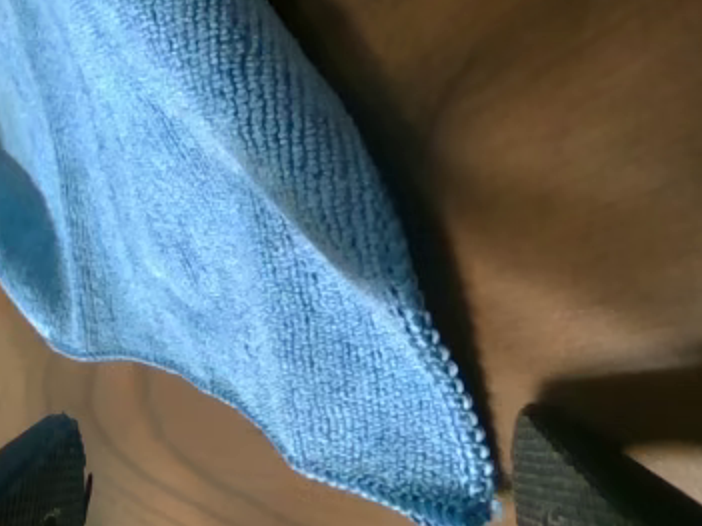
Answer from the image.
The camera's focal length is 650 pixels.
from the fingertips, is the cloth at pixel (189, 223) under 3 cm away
No.
